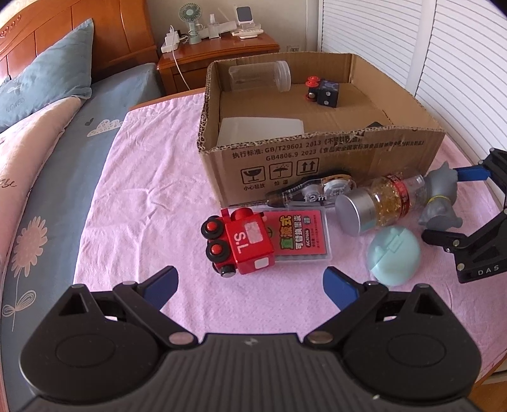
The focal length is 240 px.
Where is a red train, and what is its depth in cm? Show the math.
Position in the image: (238, 238)
Opposite edges: (206, 248), (267, 232)
Size in the image = √((267 − 206)² + (248 − 232)²) = 63 px
Physical size ≈ 4.7 cm
Distance = focal length × physical size / size in the image = 240 × 4.7 / 63 = 17.9 cm
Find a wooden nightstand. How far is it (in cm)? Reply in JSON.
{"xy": [194, 59], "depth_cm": 72.3}
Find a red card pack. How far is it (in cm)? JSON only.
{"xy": [298, 232], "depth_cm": 20.4}
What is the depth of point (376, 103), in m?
0.301
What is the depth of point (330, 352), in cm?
5.3
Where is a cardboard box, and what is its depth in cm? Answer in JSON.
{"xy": [241, 172], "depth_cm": 19.5}
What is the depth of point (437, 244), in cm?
17.4
